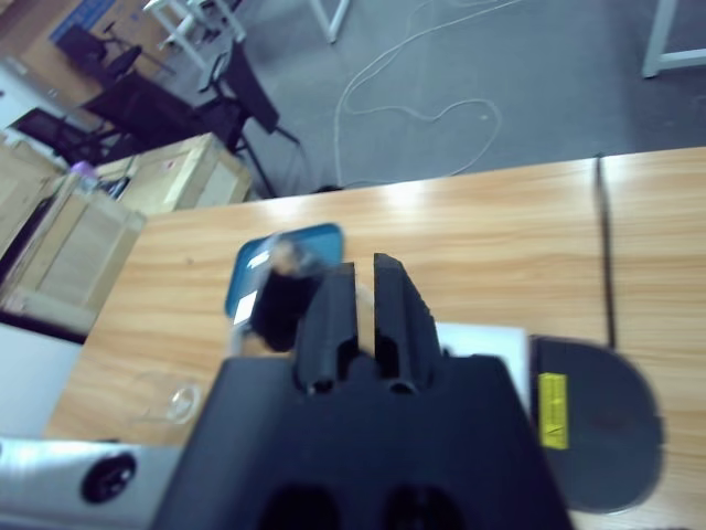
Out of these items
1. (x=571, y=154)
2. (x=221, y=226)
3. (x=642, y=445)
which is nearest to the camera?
(x=642, y=445)

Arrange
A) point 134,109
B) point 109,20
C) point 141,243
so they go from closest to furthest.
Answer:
point 141,243
point 134,109
point 109,20

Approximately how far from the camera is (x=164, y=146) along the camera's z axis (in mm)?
1658

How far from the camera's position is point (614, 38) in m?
1.46

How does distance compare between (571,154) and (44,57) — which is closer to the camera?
(571,154)

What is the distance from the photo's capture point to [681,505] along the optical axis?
10.85 inches

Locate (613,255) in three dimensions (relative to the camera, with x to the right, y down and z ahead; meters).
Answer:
(0.302, -0.030, 0.390)

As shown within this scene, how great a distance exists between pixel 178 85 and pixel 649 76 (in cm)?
382.7

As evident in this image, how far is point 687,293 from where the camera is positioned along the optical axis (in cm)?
34.3

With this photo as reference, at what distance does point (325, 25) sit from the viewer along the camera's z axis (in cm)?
247.9

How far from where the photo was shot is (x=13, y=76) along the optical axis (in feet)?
8.87

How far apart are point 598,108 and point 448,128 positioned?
62.3cm

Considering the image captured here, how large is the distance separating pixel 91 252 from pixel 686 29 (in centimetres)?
252.7

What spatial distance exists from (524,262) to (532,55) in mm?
1740

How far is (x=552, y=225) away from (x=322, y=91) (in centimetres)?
229.8

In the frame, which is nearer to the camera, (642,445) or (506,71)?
(642,445)

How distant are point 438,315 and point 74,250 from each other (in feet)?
3.68

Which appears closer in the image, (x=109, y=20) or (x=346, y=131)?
(x=346, y=131)

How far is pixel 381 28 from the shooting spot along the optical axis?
234.5 centimetres

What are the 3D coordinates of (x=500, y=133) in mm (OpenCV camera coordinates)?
(628, -671, 1485)

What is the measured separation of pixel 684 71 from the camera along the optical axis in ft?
4.09

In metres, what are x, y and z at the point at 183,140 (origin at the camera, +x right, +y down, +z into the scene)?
(-0.824, -0.647, 1.508)

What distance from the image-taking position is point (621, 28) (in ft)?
4.83
